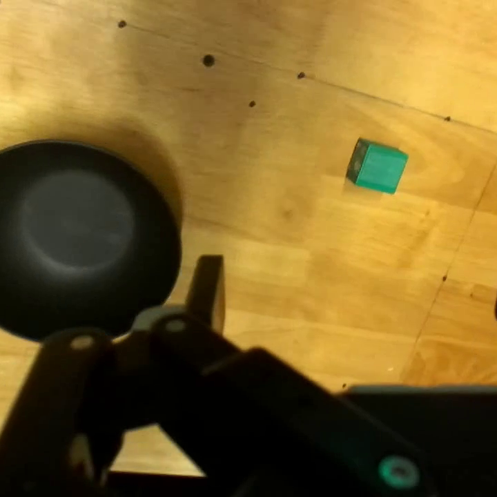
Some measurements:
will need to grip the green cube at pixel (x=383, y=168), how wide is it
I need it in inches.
1.8 in
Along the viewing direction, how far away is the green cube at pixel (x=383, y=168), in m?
0.438 m
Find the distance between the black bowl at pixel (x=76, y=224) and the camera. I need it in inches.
16.9 in
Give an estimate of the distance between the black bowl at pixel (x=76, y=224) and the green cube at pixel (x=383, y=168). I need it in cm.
26.7 cm
